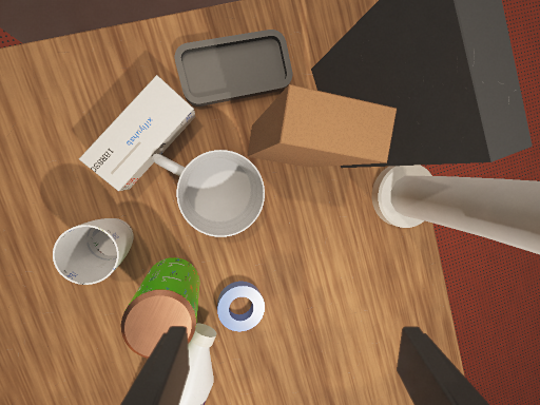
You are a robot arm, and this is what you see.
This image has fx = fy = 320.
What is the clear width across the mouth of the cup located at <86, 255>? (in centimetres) 5
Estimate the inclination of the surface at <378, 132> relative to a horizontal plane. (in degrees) 0
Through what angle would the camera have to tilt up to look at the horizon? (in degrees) 78
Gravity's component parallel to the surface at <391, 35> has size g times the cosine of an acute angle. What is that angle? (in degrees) 0
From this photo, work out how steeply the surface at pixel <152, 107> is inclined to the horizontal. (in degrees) 0
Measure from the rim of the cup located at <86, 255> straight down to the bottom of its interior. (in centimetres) 8
